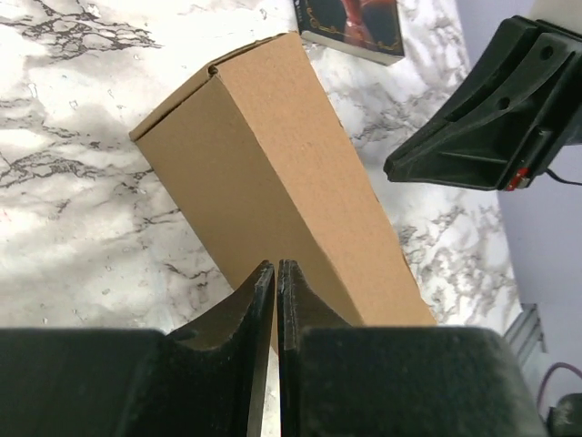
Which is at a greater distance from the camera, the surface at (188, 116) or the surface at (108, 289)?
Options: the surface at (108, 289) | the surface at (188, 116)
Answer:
the surface at (108, 289)
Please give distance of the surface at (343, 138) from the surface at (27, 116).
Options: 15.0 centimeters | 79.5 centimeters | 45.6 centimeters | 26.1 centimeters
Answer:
15.0 centimeters
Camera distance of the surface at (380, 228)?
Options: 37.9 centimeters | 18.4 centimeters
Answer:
18.4 centimeters
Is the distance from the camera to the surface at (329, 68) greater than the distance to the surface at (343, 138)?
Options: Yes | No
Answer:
Yes
